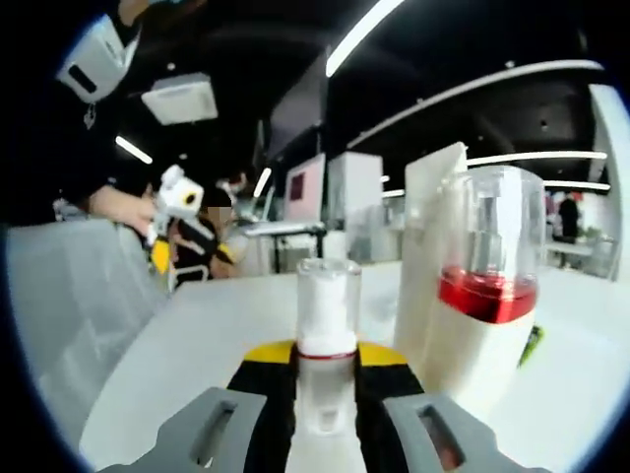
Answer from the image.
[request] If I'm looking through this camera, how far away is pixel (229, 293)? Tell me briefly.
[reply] The depth of pixel (229, 293) is 40.9 centimeters.
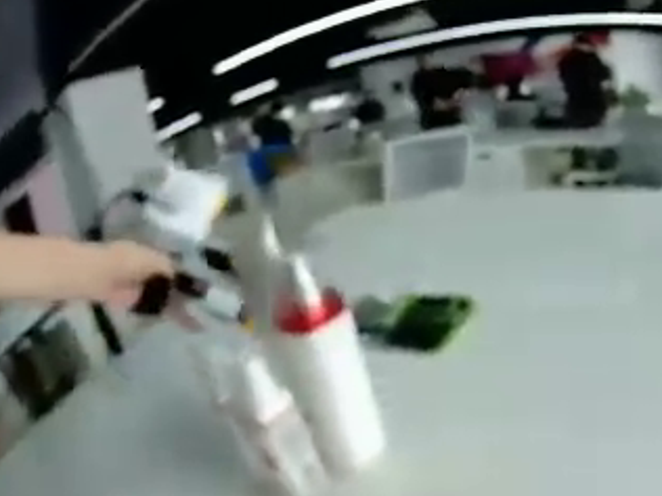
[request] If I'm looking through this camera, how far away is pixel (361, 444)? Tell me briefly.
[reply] The depth of pixel (361, 444) is 27.2 centimeters.
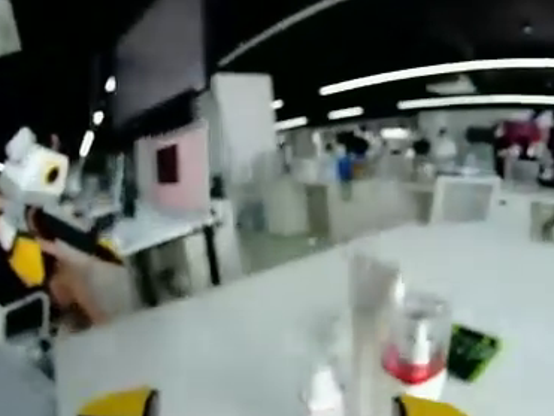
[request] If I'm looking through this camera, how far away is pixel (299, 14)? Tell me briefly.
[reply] The depth of pixel (299, 14) is 307.9 centimeters.
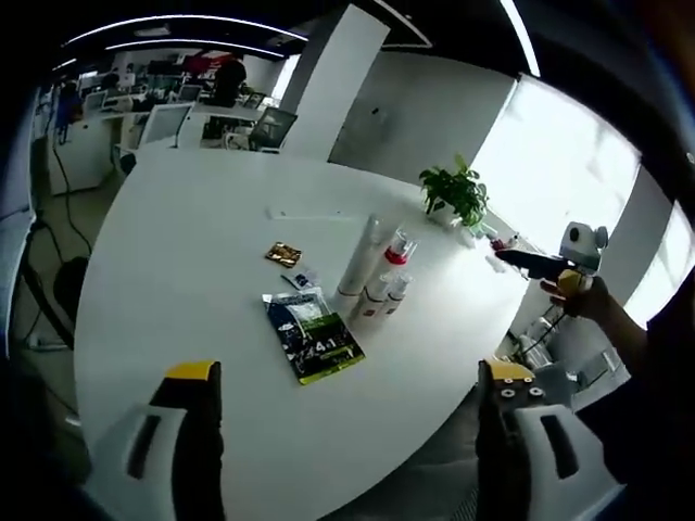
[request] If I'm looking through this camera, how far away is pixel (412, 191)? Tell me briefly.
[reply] The depth of pixel (412, 191) is 150.3 centimeters.
